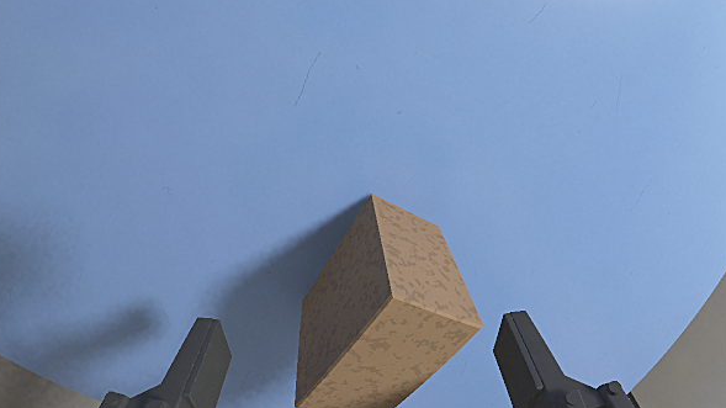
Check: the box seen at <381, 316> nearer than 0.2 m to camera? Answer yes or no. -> yes
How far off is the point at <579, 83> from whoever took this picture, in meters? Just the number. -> 0.131
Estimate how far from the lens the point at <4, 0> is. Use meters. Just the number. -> 0.090
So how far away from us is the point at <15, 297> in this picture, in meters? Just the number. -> 0.166
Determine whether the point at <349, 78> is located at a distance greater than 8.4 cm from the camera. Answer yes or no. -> yes
